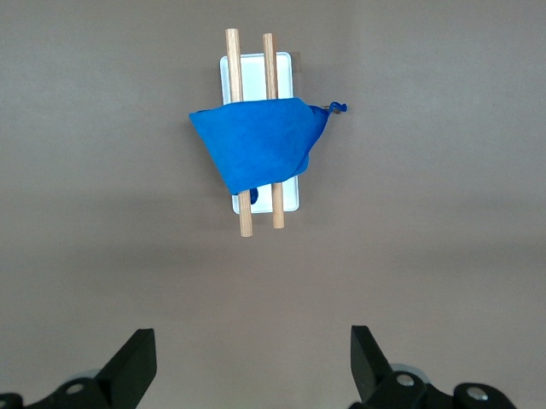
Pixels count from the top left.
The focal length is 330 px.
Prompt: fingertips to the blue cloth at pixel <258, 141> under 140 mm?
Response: No

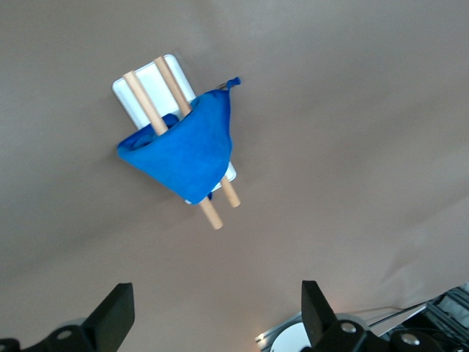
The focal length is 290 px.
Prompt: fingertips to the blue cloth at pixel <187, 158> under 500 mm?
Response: Yes

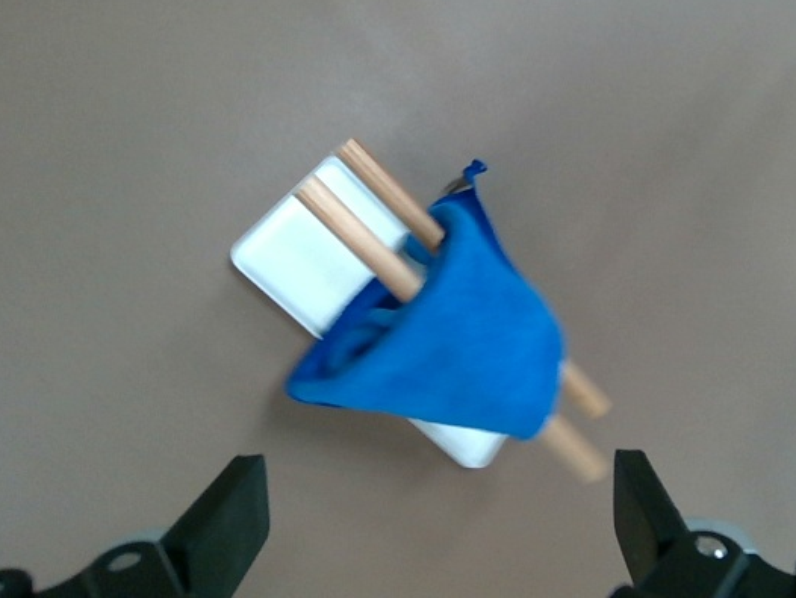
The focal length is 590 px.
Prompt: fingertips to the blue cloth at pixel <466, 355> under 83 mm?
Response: No

